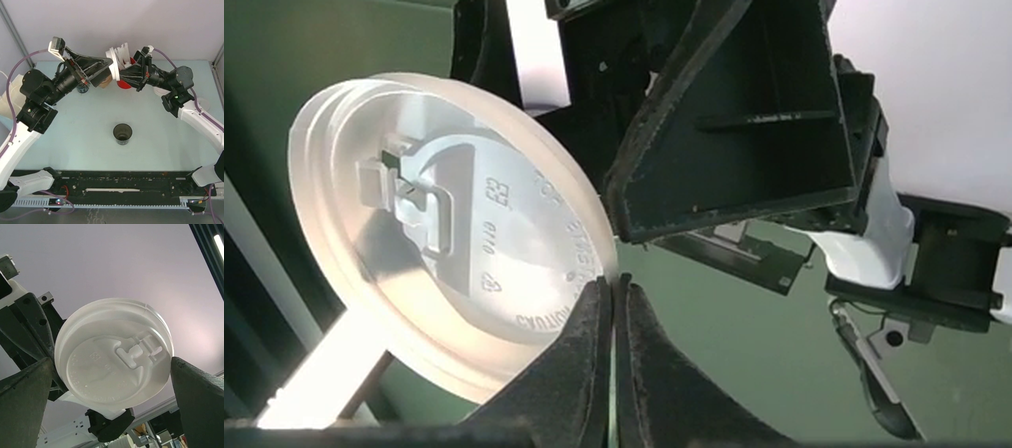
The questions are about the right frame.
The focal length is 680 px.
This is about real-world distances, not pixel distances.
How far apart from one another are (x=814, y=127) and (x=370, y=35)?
1219 mm

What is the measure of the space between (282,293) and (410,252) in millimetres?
1975

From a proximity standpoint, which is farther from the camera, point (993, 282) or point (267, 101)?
point (267, 101)

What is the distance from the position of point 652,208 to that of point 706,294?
3.698 feet

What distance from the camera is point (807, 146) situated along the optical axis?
18.5 centimetres

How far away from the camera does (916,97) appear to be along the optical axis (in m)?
0.73

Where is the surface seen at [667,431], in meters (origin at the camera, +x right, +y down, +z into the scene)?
(0.005, 0.022, 0.072)

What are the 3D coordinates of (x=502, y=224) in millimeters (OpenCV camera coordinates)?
(-27, 0, 163)

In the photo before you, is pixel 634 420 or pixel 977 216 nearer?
pixel 634 420

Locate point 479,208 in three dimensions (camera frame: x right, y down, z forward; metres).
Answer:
(-0.033, -0.004, 0.165)

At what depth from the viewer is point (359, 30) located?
4.095 feet

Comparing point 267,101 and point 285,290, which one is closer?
point 267,101

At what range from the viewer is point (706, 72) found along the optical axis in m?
0.17

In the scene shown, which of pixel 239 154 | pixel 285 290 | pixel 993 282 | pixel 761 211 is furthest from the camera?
pixel 285 290

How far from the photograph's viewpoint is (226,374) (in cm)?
185.2

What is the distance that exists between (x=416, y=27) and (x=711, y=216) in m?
1.15

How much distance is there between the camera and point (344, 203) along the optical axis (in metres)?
0.18

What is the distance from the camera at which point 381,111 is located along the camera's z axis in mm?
157

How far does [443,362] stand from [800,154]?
4.38 inches

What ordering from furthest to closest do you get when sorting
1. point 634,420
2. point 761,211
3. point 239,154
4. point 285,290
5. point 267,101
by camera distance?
point 285,290
point 239,154
point 267,101
point 761,211
point 634,420

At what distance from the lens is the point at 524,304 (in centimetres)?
17.2

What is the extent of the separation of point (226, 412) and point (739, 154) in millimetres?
2122

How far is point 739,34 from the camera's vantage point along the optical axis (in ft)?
0.59
